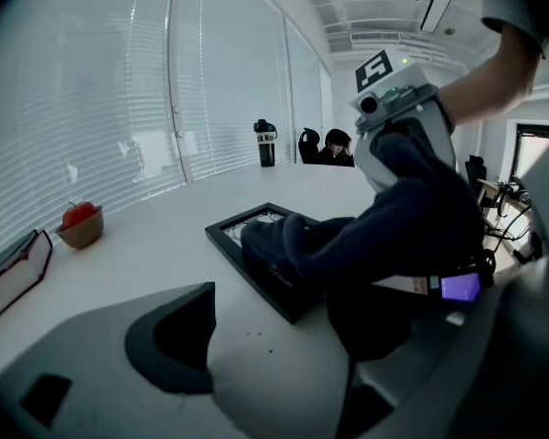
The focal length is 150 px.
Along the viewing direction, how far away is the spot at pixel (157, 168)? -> roughly 44.7 centimeters
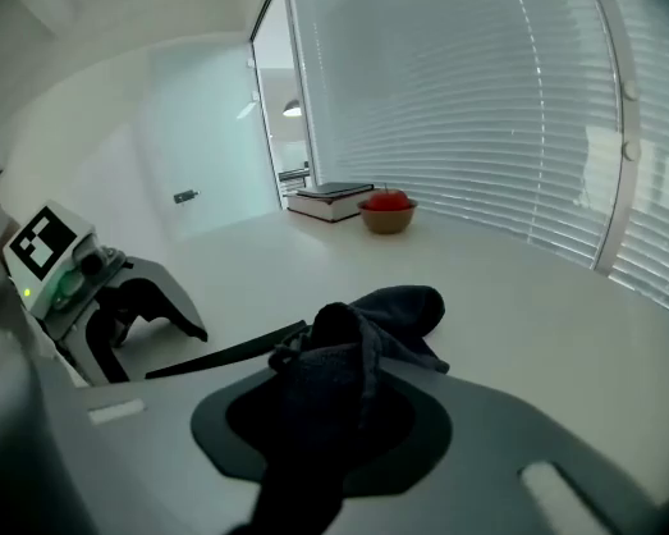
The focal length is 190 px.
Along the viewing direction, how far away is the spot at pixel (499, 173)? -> roughly 31.4 centimeters
